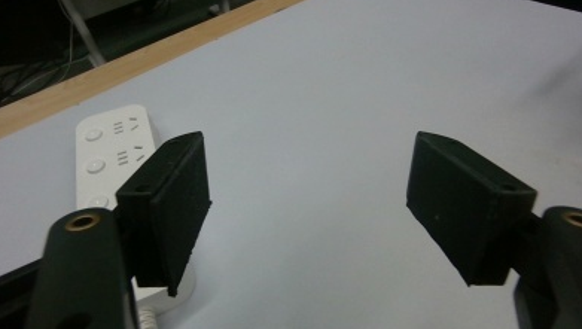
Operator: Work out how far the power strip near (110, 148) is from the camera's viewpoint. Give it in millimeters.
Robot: 283 mm
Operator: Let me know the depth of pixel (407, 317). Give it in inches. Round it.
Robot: 8 in
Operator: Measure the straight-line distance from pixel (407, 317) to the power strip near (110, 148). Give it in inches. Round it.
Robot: 11 in
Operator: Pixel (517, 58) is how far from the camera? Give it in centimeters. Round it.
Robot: 42 cm
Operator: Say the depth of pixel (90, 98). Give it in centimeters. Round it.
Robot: 38 cm
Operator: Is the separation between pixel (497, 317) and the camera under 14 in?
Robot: Yes
